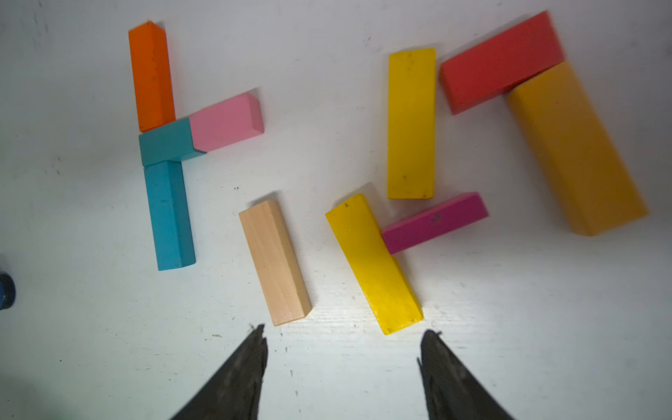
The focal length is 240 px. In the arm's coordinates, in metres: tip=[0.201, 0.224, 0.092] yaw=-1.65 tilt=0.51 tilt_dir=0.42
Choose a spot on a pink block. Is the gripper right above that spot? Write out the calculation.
Pink block: pixel (463, 210)
Going straight down, the gripper lands at: (370, 285)
Offset right in the image ≈ 0.055 m
Offset up in the image ≈ 0.050 m
Image right, in the arm's axes = (cos(yaw), sin(yaw)) = (cos(-1.65), sin(-1.65)) = (-0.079, -0.997)
Image up, in the arm's axes = (-sin(yaw), cos(yaw)) = (0.997, -0.079)
Move = offset right · image right + offset up · image up = 0.055 · (-0.079, -0.997) + 0.050 · (0.997, -0.079) = (0.046, -0.059) m
Target = tip + move = (0.201, 0.224) + (0.046, -0.059) = (0.247, 0.165) m
Distance to move = √(0.046² + (-0.059)²) = 0.075 m
Lined up (within 0.02 m)? 0.075 ≥ 0.02, so no
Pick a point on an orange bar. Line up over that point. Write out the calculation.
Orange bar: pixel (150, 66)
Going straight down, the gripper lands at: (370, 285)
Offset right in the image ≈ -0.196 m
Offset up in the image ≈ 0.166 m
Image right, in the arm's axes = (cos(yaw), sin(yaw)) = (cos(-1.65), sin(-1.65)) = (-0.079, -0.997)
Image up, in the arm's axes = (-sin(yaw), cos(yaw)) = (0.997, -0.079)
Move = offset right · image right + offset up · image up = -0.196 · (-0.079, -0.997) + 0.166 · (0.997, -0.079) = (0.181, 0.182) m
Target = tip + move = (0.201, 0.224) + (0.181, 0.182) = (0.382, 0.406) m
Distance to move = √(0.181² + 0.182²) = 0.257 m
Lined up before moving (within 0.02 m)? 0.257 ≥ 0.02, so no
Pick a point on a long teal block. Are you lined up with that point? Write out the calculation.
Long teal block: pixel (164, 178)
Going straight down, the gripper lands at: (370, 285)
Offset right in the image ≈ -0.181 m
Offset up in the image ≈ 0.073 m
Image right, in the arm's axes = (cos(yaw), sin(yaw)) = (cos(-1.65), sin(-1.65)) = (-0.079, -0.997)
Image up, in the arm's axes = (-sin(yaw), cos(yaw)) = (0.997, -0.079)
Move = offset right · image right + offset up · image up = -0.181 · (-0.079, -0.997) + 0.073 · (0.997, -0.079) = (0.087, 0.175) m
Target = tip + move = (0.201, 0.224) + (0.087, 0.175) = (0.288, 0.399) m
Distance to move = √(0.087² + 0.175²) = 0.195 m
Lined up (within 0.02 m)? 0.195 ≥ 0.02, so no
